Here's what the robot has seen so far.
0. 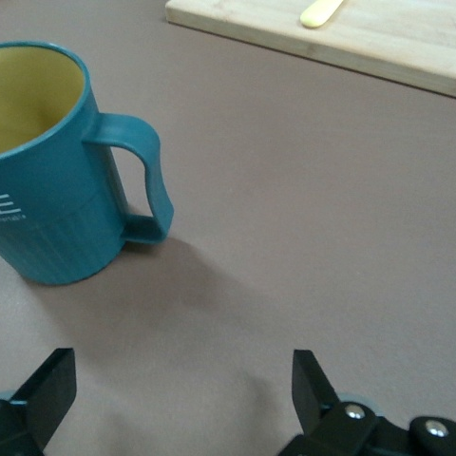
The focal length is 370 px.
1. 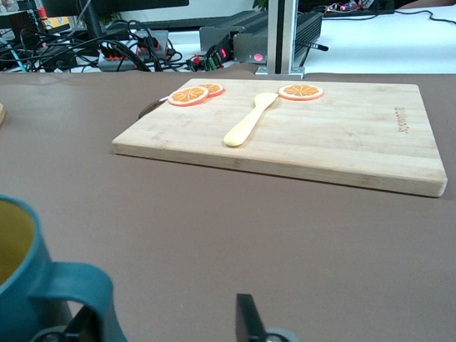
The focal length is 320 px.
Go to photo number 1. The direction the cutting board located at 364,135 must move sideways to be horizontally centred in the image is left.
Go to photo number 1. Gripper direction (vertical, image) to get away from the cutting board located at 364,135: down.
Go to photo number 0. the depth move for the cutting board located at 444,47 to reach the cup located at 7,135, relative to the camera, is closer
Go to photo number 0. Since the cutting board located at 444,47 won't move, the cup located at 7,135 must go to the right in the image to meet it.
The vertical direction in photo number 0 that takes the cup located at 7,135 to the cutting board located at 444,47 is up.
